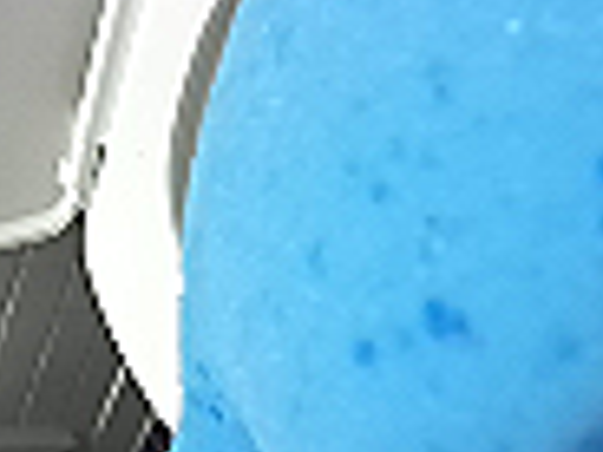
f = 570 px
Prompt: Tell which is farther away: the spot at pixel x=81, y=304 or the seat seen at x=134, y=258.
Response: spot at pixel x=81, y=304

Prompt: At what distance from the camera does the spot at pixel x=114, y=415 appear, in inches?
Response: 41.3

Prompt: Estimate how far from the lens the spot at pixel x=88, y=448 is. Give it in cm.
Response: 104.8

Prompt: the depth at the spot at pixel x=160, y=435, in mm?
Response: 1075

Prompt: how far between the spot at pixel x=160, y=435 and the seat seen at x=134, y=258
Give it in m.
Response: 0.819

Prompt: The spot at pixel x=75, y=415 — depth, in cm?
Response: 99.0

